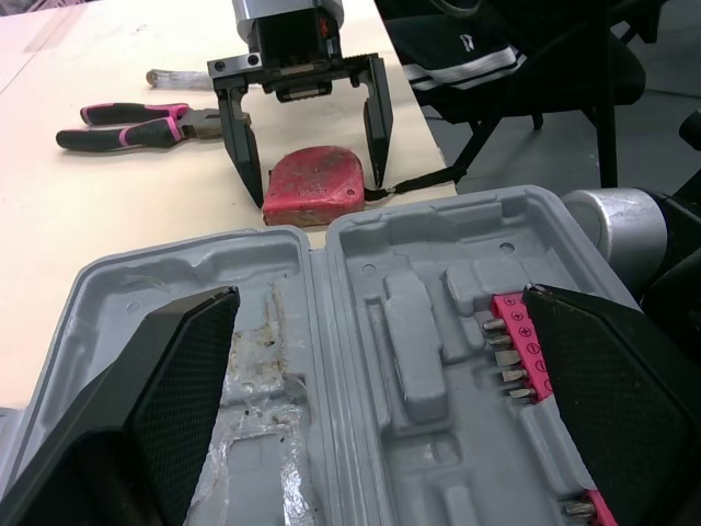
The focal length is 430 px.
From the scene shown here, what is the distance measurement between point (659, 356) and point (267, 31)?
0.230 m

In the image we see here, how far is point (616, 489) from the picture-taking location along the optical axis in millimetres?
69

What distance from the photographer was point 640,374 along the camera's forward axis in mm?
64

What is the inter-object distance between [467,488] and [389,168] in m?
0.189

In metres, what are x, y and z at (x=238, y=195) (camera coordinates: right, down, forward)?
(-0.070, -0.045, 0.273)

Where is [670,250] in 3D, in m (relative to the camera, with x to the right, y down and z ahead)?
(0.231, -0.011, 0.302)

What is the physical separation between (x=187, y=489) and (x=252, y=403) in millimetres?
104

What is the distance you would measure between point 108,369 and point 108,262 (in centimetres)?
18.2

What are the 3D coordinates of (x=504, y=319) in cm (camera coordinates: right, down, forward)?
(6.5, 2.2, 17.9)

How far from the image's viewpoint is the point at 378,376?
169 mm

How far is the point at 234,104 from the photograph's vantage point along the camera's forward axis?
25.5 centimetres

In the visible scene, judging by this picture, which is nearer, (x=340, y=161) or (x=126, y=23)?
(x=340, y=161)

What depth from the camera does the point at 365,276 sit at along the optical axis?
209 mm

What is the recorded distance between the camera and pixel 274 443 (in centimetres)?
16.2

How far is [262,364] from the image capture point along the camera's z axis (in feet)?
0.604

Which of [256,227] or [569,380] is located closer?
[569,380]

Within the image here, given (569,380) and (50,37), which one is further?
(50,37)

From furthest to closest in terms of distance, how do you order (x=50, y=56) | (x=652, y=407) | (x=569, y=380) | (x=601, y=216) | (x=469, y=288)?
(x=50, y=56) > (x=601, y=216) > (x=469, y=288) > (x=569, y=380) > (x=652, y=407)

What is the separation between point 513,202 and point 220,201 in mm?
174

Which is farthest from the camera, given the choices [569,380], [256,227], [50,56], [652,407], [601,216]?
[50,56]

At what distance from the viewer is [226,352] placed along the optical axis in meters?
0.093

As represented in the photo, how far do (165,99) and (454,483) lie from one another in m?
0.376

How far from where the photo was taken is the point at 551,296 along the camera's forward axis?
90 millimetres
